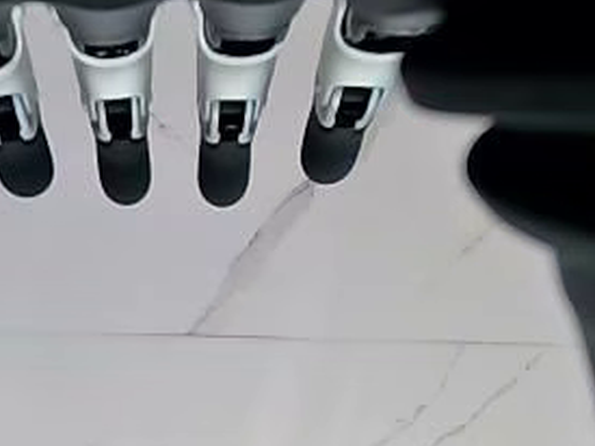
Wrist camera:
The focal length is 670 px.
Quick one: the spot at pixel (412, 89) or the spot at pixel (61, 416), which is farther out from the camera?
spot at pixel (61, 416)
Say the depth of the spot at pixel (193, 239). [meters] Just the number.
0.591
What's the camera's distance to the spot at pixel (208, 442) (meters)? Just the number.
0.631
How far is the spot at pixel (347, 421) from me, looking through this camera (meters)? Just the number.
0.720
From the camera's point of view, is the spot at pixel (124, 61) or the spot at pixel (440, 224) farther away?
spot at pixel (440, 224)
